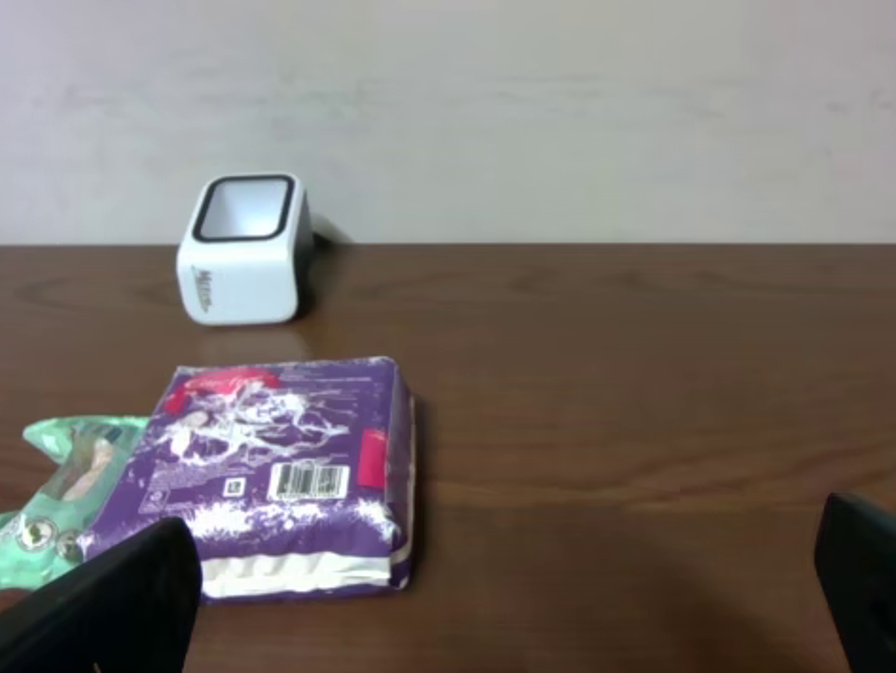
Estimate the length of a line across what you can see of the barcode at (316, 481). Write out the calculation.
Physical span: about 3.1 cm
Endpoints: (271, 481), (347, 481)
Span in the image = 347 - 271 = 76 px
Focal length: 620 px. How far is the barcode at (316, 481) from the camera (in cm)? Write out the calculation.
Distance from the camera = focal length * physical span / span in the image = 620 * 3.1 / 76 = 25.3 cm
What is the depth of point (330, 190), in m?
0.591
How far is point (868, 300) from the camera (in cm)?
49.7
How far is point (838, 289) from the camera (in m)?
0.514
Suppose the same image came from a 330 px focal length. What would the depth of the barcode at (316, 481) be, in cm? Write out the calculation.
Distance from the camera = focal length * physical span / span in the image = 330 * 3.1 / 76 = 13.5 cm
